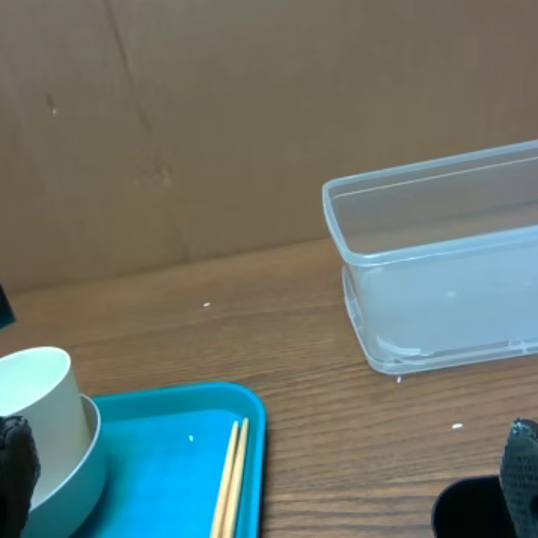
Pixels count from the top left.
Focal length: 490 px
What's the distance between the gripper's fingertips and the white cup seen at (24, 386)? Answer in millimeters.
269 mm
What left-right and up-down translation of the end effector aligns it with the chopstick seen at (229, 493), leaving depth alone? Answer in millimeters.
24 mm to the left / 181 mm down
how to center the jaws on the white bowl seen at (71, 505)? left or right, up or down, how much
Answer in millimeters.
118 mm to the left / 180 mm down
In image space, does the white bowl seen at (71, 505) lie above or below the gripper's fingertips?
below
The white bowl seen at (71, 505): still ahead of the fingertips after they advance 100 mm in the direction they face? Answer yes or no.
yes
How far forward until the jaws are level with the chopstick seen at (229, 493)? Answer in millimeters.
142 mm
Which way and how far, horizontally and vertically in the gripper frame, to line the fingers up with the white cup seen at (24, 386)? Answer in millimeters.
156 mm to the left / 129 mm down
